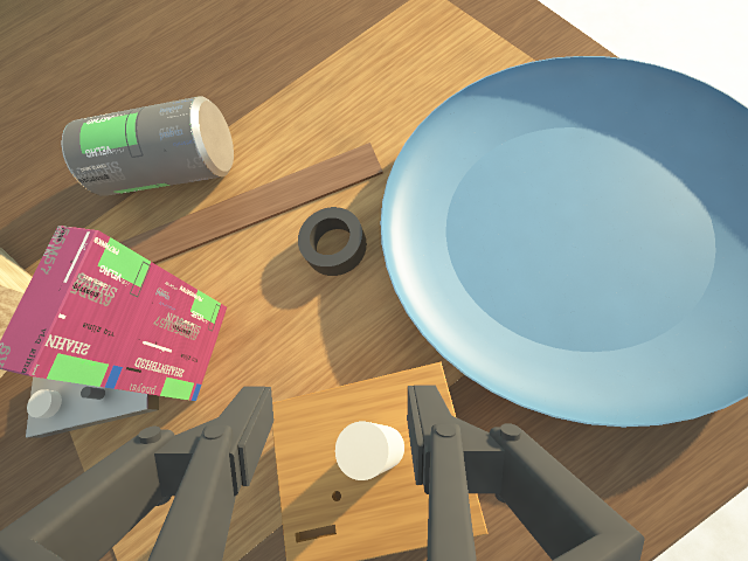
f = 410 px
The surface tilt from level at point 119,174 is 73 degrees.
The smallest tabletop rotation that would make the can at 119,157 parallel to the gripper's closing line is 3 degrees.
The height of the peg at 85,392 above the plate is 1.4 centimeters.
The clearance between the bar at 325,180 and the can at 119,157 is 1.9 centimeters.
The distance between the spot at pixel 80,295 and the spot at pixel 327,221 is 17.3 centimeters.
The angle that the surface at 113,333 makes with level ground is 90 degrees.
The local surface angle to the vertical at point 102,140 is 67 degrees.
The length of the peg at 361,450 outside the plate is 5.8 centimeters.
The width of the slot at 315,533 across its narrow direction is 0.4 centimeters.
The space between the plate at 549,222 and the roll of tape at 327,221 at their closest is 1.7 centimeters.
